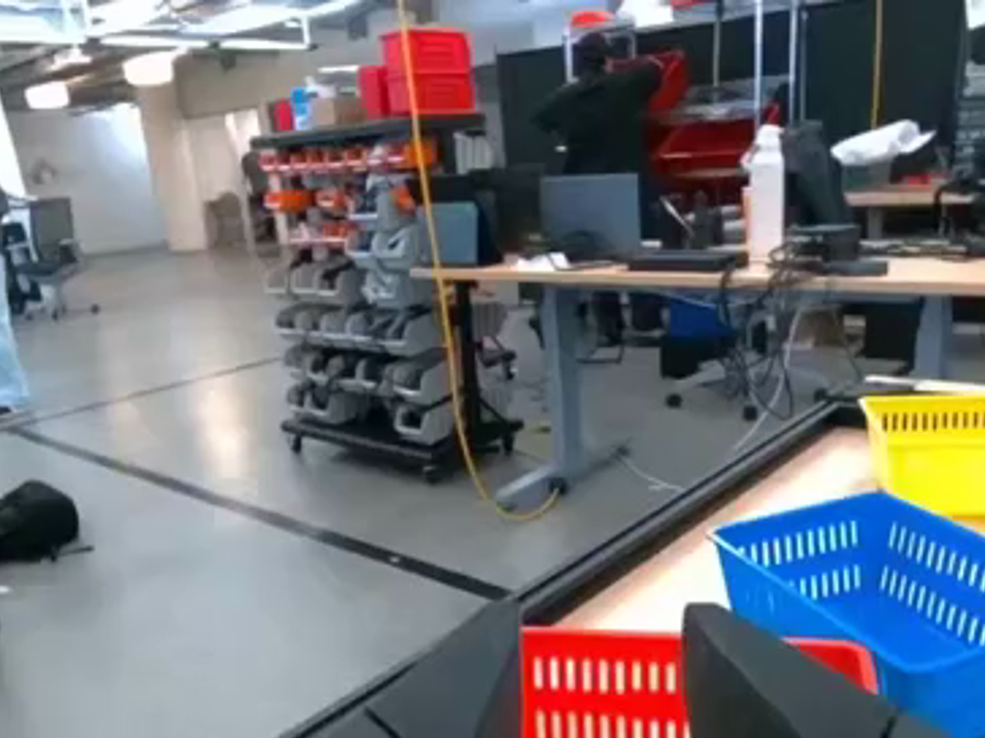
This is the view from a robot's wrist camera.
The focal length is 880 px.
> How far does the arm still need to advance before the fingertips are even with the blue basket at 932,614? (in m) Format: JSON
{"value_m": 0.311}
> How far to the side of the end effector does the blue basket at 932,614 lie? (in m) Format: JSON Positive means left.
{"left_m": -0.200}
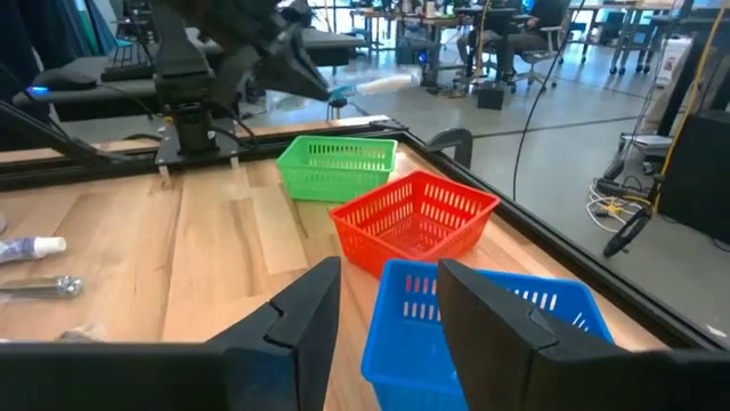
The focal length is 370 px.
> How far does the arm still need to advance before the fingertips are even with the green basket at 323,175? (in m) Format: JSON
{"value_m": 0.367}
> How far to the side of the end effector does the blue basket at 408,370 lie? (in m) Format: JSON Count left as positive.
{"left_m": -0.024}
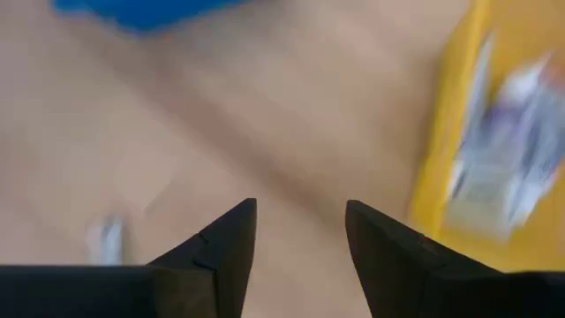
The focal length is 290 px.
> How far does the arm still need to advance before the fingertips are even with the yellow basket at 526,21? (in m) Format: JSON
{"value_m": 0.114}
> How far to the side of the end effector does the yellow basket lie? (in m) Format: JSON Positive means left.
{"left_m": -0.154}
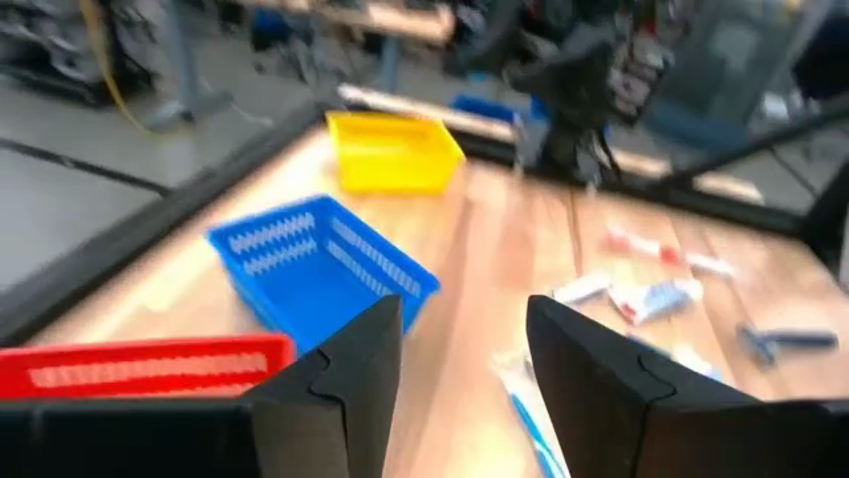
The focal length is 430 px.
> How far does the arm still need to advance before the fingertips are even with the blue basket at 313,266? (in m) Format: JSON
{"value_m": 0.267}
> How far to the side of the end effector does the blue basket at 313,266 lie? (in m) Format: JSON Count left as positive.
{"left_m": 0.116}
